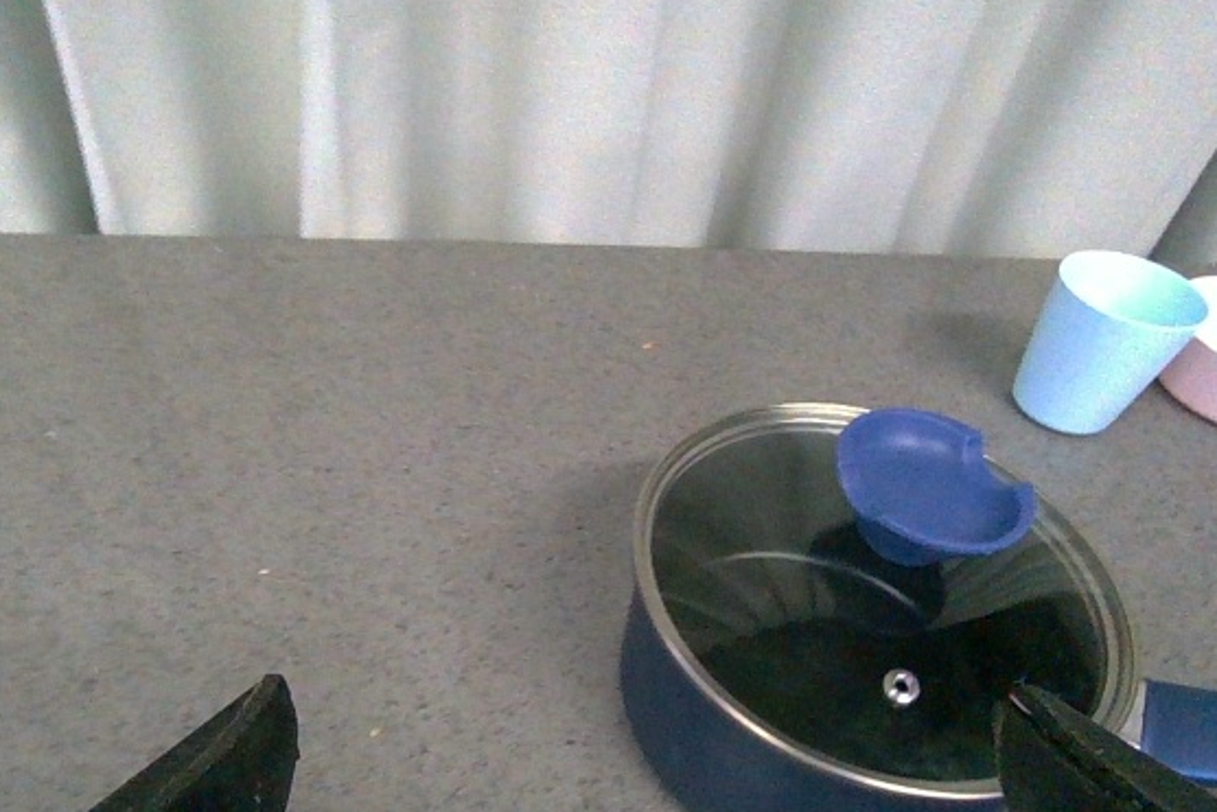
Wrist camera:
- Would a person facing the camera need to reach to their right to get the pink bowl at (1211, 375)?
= no
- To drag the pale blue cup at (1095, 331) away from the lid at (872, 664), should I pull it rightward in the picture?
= yes
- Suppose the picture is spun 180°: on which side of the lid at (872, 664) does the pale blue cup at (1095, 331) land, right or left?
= left
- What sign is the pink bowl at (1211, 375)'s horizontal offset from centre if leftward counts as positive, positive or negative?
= negative
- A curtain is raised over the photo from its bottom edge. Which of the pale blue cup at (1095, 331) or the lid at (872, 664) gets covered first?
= the lid
